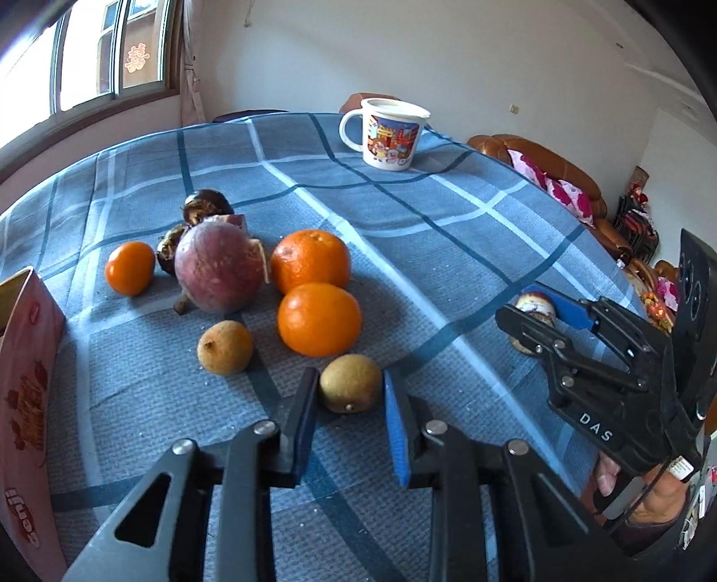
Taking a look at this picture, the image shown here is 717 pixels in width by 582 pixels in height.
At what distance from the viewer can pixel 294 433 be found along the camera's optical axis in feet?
0.248

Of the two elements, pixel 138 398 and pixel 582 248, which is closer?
pixel 138 398

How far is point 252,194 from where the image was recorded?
0.249 metres

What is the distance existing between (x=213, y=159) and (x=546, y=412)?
0.416 m

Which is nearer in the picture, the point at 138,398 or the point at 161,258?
the point at 138,398

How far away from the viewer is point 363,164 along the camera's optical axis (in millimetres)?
362

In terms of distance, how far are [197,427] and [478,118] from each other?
2.858 m

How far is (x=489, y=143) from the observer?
1837mm

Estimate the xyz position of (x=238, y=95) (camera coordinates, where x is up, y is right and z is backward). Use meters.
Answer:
(1.786, -0.942, -1.653)

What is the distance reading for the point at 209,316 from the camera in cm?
14.3

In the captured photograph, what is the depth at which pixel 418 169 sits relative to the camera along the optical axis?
0.370 meters

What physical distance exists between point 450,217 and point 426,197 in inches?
1.90

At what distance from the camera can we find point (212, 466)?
6.2cm

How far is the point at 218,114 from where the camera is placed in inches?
68.44

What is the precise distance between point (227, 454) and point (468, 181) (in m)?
0.391

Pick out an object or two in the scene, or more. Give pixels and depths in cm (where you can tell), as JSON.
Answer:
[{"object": "blue checked tablecloth", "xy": [448, 233], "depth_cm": 25.0}, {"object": "big purple fruit", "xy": [218, 267], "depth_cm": 11.7}, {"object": "pink open box", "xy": [27, 372]}, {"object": "brown sofa", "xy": [551, 170], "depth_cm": 193.4}, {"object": "tan round fruit", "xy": [225, 347], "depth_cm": 11.0}, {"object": "brown kiwi", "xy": [351, 383], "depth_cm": 10.5}]

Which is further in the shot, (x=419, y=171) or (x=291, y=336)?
(x=419, y=171)

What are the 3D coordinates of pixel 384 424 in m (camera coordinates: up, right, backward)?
(-0.053, 0.015, -0.116)
